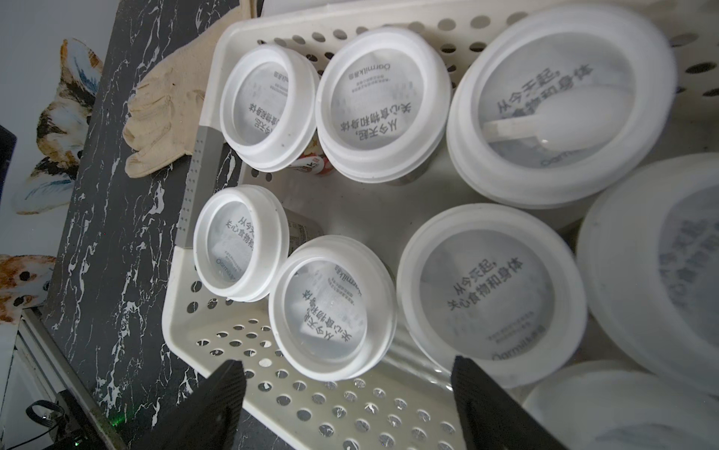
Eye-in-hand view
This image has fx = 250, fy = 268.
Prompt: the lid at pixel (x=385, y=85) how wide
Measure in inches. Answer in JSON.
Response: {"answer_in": 2.6}

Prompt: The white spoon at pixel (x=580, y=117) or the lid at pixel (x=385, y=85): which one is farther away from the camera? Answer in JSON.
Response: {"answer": "lid"}

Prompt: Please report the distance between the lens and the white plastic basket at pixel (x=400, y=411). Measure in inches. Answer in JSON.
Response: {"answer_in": 6.4}

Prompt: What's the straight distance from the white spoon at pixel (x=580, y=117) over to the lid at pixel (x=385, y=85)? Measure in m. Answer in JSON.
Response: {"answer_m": 0.083}

